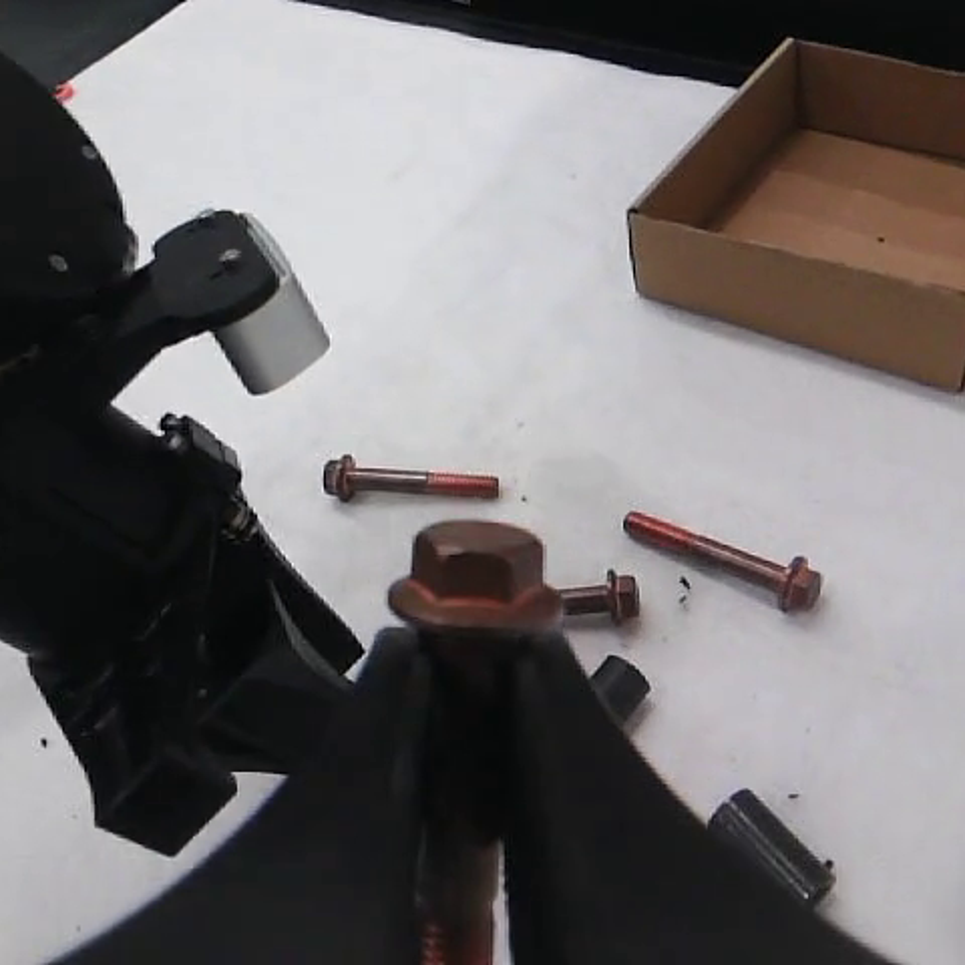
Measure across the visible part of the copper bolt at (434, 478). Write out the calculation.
Real span ~ 7.2 cm
Opposite edges: (324, 478), (497, 478)
Span in the image = 497 - 324 = 173 px
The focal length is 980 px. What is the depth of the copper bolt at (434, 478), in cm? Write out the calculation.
Distance = focal length * real span / span in the image = 980 * 7.2 / 173 = 40.8 cm
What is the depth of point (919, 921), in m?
0.273
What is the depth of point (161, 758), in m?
0.198
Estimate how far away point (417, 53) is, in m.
0.658
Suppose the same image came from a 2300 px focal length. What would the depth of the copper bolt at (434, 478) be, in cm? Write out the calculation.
Distance = focal length * real span / span in the image = 2300 * 7.2 / 173 = 95.7 cm
